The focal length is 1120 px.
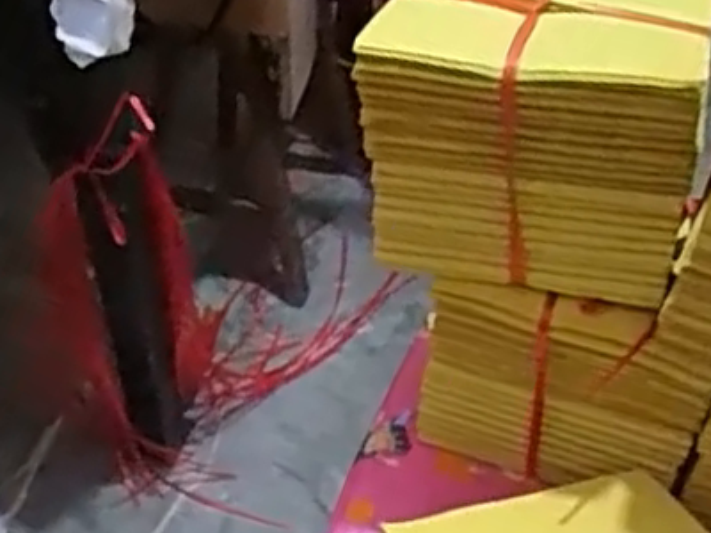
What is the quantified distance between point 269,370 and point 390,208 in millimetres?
1159

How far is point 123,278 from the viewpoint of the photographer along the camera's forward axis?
143.9 centimetres

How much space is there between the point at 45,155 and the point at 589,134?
1.438 metres

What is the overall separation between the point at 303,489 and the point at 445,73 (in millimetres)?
1145

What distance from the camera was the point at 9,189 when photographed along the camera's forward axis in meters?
1.879

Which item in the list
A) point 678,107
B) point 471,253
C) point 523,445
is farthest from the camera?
point 523,445

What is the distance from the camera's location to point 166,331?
4.870ft

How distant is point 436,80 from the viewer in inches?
21.56

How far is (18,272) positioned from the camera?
1.904m

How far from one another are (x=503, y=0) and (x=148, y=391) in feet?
3.718

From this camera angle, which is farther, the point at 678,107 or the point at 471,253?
the point at 471,253

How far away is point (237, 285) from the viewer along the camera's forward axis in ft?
5.986

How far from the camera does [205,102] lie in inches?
64.53

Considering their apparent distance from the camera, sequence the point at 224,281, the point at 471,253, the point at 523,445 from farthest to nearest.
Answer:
the point at 224,281 > the point at 523,445 > the point at 471,253

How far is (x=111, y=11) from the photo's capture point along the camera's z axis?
1099mm

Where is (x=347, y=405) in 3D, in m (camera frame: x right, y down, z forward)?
(-0.013, 0.217, 1.724)

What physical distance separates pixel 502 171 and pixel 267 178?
1.581m

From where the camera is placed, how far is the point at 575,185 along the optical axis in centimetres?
55.3

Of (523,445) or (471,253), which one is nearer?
(471,253)

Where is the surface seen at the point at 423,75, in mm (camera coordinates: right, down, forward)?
(33, -90, 549)

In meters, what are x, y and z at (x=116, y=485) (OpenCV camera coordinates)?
(-0.340, 0.312, 1.570)

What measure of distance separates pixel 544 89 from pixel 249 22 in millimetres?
1265

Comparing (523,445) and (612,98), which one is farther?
(523,445)
